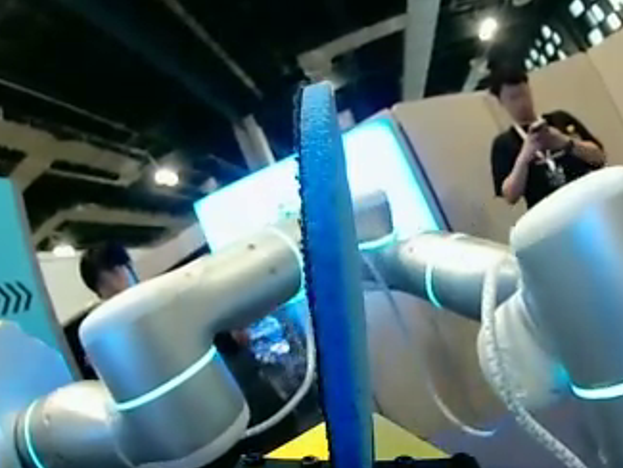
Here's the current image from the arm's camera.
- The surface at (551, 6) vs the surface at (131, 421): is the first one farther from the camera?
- Yep
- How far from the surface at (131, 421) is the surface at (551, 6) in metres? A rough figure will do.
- Just about 5.9 meters.
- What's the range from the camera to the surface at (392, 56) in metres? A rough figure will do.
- Somewhere near 5.1 meters.
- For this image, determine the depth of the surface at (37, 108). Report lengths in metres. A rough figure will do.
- Looks like 3.6 meters.
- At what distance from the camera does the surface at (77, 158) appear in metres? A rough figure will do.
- Looks like 4.5 meters.
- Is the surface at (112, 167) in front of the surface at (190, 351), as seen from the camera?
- Nope
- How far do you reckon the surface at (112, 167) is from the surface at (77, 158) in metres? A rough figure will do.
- roughly 0.6 meters
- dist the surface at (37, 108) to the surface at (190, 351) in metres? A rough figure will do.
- Around 4.6 meters.
